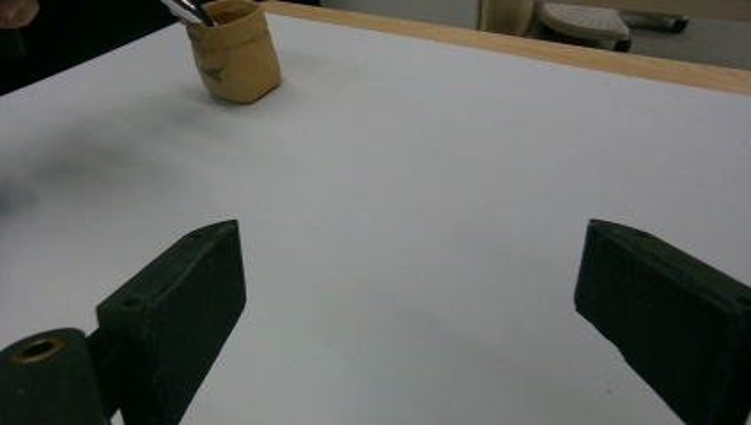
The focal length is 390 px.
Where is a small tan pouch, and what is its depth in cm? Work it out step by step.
Pixel: (236, 57)
Edges: (195, 63), (272, 40)
Size in pixels = sqrt((272 - 195)**2 + (63 - 40)**2) = 80 px
True size ~ 7.7 cm
Distance = focal length * true size / size in pixels = 390 * 7.7 / 80 = 37.5 cm
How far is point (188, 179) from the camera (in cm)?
31.1
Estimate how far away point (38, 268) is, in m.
0.258
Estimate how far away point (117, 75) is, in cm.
47.5
